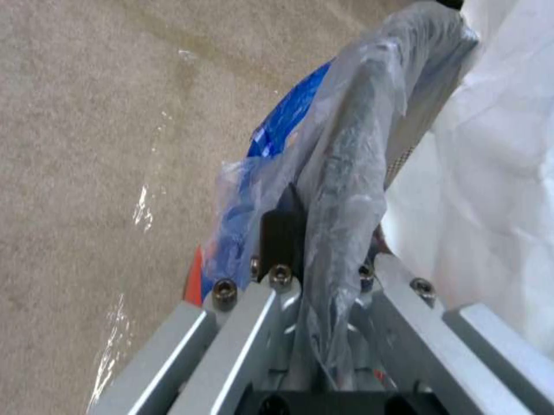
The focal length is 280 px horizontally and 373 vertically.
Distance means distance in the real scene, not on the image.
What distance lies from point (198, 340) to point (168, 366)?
12mm

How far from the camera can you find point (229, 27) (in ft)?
2.446

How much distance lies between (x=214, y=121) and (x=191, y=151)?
8.2cm

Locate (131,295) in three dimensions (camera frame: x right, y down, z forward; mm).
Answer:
(-233, 108, 456)

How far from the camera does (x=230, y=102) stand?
66.3cm

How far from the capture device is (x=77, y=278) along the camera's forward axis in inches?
17.16

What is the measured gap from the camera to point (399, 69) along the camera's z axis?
121 millimetres

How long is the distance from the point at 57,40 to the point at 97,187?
23.9 cm

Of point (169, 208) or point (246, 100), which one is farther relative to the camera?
point (246, 100)

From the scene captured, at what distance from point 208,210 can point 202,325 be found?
482 mm

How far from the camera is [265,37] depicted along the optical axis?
0.786 meters

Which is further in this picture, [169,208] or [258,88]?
[258,88]

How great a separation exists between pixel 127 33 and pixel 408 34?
0.648 m

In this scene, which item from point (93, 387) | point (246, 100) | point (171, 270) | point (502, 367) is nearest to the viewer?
point (502, 367)

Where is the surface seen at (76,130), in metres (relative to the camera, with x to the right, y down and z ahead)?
(-0.353, -0.100, 0.498)

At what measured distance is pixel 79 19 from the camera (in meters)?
0.564

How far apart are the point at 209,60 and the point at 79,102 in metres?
0.286

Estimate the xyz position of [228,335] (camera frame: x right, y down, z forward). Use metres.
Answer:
(-0.012, 0.025, 0.073)

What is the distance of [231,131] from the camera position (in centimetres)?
63.4

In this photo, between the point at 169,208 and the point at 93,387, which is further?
the point at 169,208

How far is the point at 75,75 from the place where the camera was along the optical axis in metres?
0.527

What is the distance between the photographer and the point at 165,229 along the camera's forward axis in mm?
507

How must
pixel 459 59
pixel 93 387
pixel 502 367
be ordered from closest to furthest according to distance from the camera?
pixel 502 367
pixel 459 59
pixel 93 387
